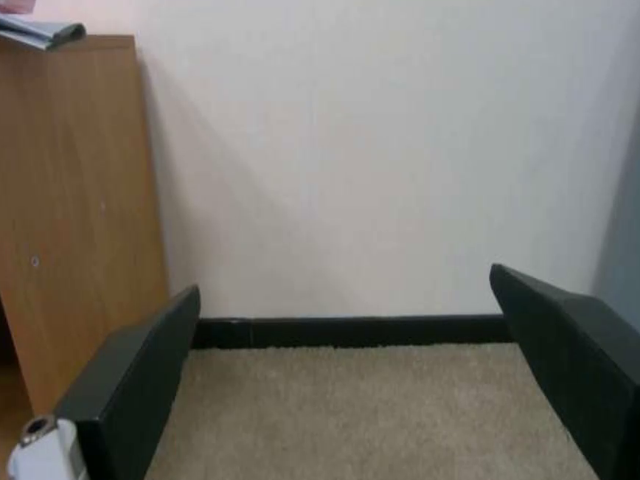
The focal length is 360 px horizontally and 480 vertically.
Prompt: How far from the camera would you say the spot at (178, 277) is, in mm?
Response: about 687 millimeters

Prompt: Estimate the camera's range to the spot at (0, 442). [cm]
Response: about 46.3 centimeters

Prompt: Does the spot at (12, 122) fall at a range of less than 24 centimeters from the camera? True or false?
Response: false

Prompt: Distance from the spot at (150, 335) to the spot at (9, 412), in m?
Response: about 0.589 meters

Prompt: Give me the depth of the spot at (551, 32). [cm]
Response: about 57.6 centimeters

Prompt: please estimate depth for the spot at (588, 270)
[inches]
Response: about 27.9 inches

